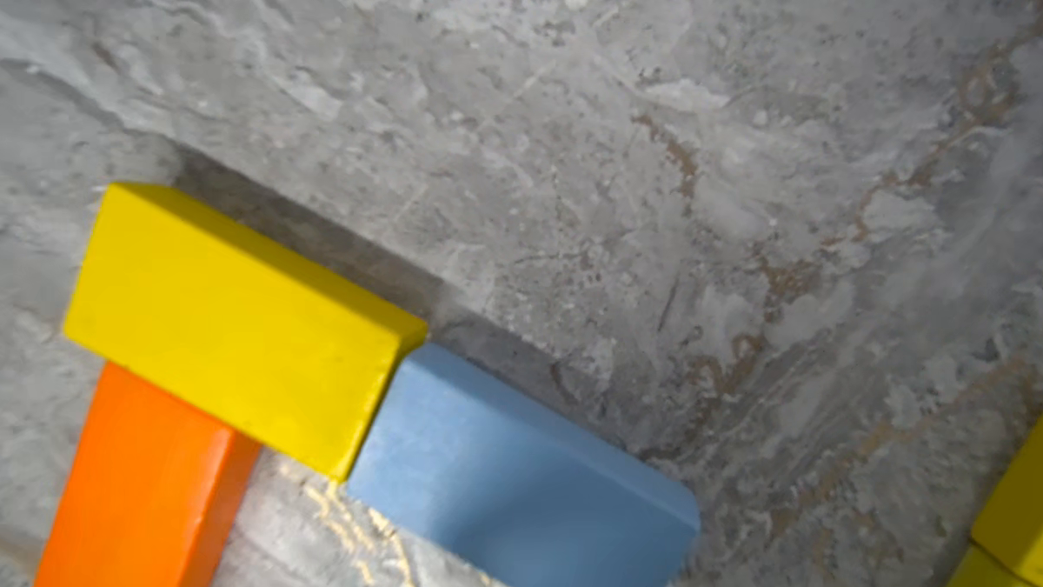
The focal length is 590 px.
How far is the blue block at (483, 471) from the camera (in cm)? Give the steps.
Real span ≈ 6.0 cm
Endpoints: (378, 412), (673, 579)
Span in the image = sqrt((673 - 378)^2 + (579 - 412)^2) = 339 px
Depth = focal length * real span / span in the image = 590 * 6.0 / 339 = 10.4 cm
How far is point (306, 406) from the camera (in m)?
0.11
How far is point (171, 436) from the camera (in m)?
0.11
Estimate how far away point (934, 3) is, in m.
0.10
